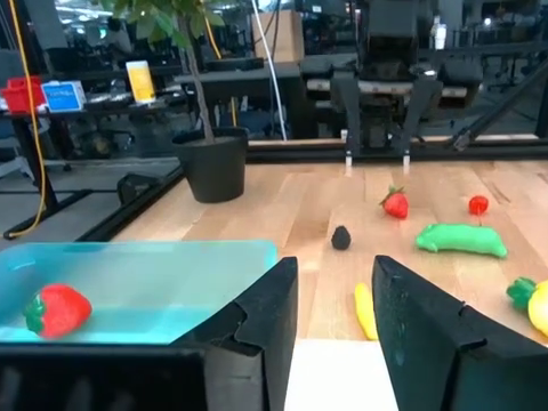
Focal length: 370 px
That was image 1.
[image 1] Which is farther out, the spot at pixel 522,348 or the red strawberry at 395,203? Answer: The red strawberry at 395,203 lies farther out.
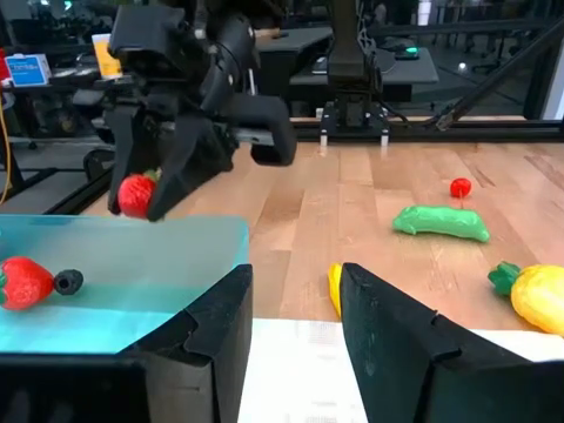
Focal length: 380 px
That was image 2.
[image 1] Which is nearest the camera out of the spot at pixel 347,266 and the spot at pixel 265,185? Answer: Should be the spot at pixel 347,266.
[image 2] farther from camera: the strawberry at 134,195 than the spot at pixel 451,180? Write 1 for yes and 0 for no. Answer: 0
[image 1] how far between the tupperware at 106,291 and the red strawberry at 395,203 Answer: Looks like 35.7 cm.
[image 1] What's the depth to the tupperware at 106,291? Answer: Roughly 37.2 cm from the viewpoint.
